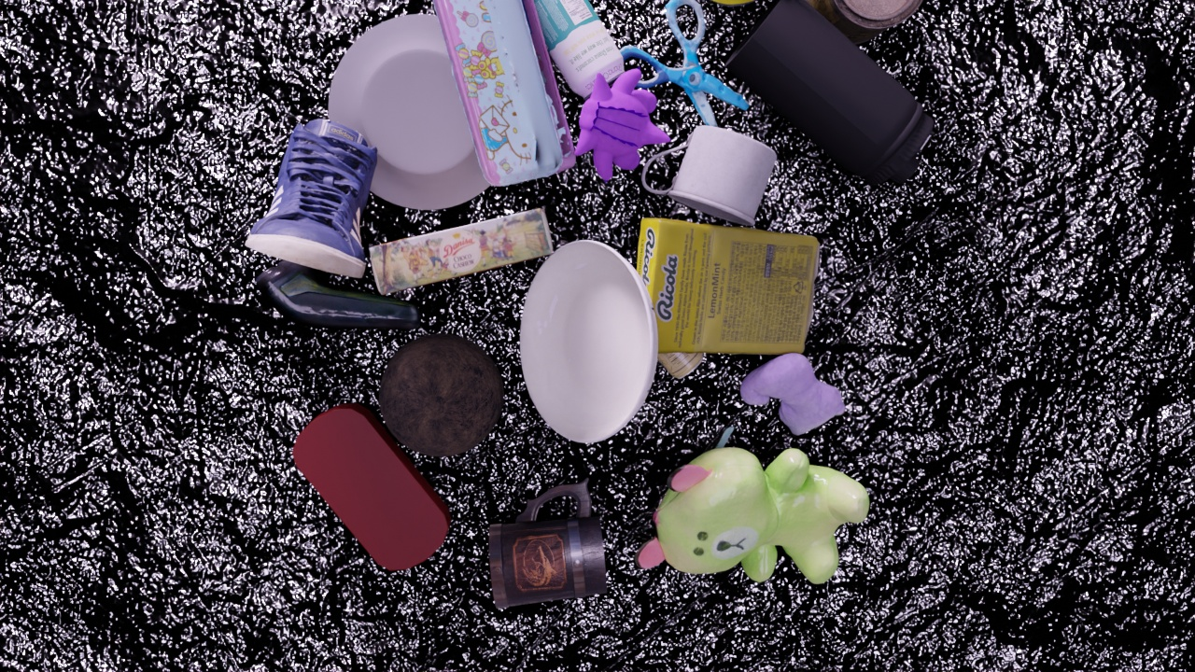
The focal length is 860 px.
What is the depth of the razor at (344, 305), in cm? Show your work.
Edge pixels: (257, 275), (411, 328)
True span across the line of sight ≈ 15.3 cm
Apparent span = √((411 − 257)² + (328 − 275)²) = 163 px
Distance from the camera = focal length × true span / apparent span = 860 × 15.3 / 163 = 80.7 cm
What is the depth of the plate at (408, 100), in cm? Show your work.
Edge pixels: (380, 23), (436, 209)
True span across the line of sight ≈ 18.2 cm
Apparent span = √((436 − 380)² + (209 − 23)²) = 194 px
Distance from the camera = focal length × true span / apparent span = 860 × 18.2 / 194 = 80.7 cm
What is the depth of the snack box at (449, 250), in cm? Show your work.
Edge pixels: (372, 271), (548, 227)
True span across the line of sight ≈ 16.1 cm
Apparent span = √((548 − 372)² + (271 − 227)²) = 181 px
Distance from the camera = focal length × true span / apparent span = 860 × 16.1 / 181 = 76.5 cm
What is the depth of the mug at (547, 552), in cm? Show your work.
Edge pixels: (555, 486), (571, 598)
True span across the line of sight ≈ 11.1 cm
Apparent span = √((571 − 555)² + (598 − 486)²) = 113 px
Distance from the camera = focal length × true span / apparent span = 860 × 11.1 / 113 = 84.5 cm
